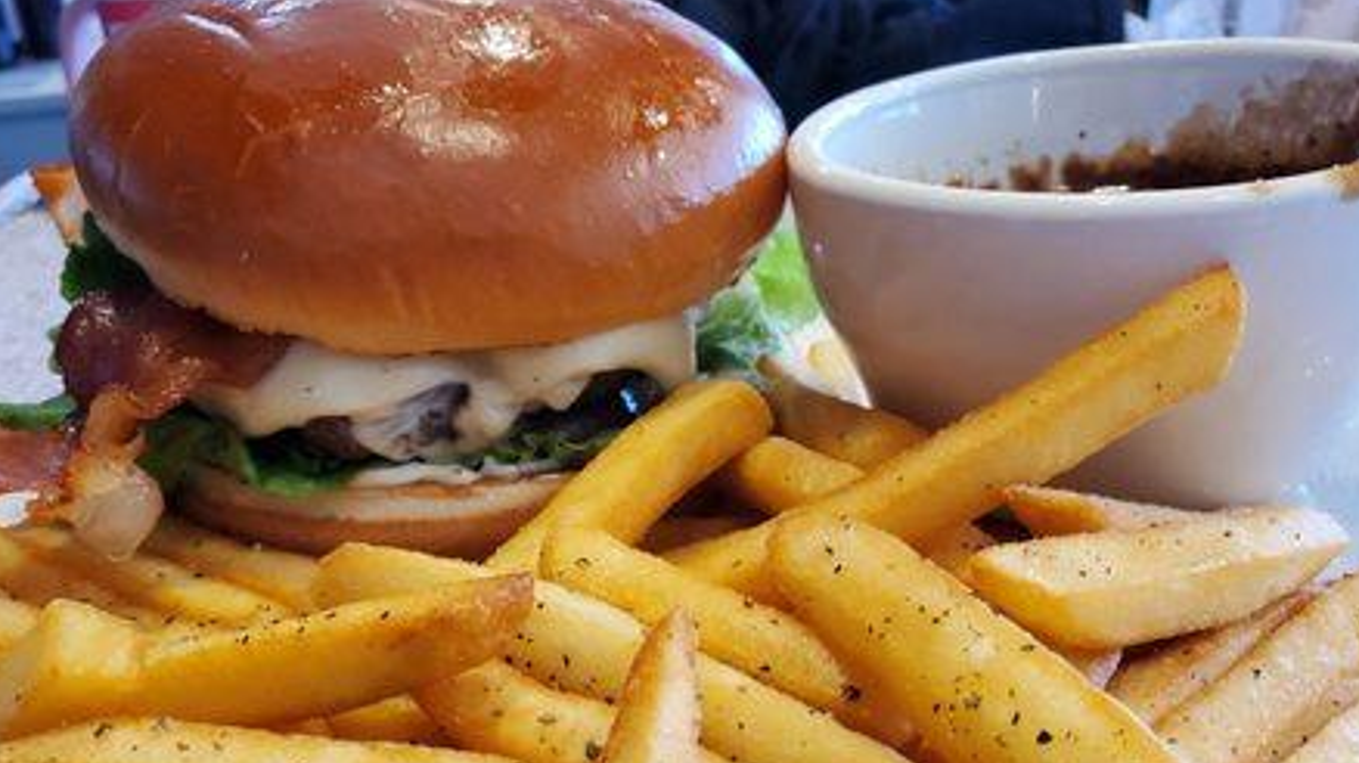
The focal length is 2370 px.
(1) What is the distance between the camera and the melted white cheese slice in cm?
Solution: 37.2
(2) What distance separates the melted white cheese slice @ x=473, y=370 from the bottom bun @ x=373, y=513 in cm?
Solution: 2.7
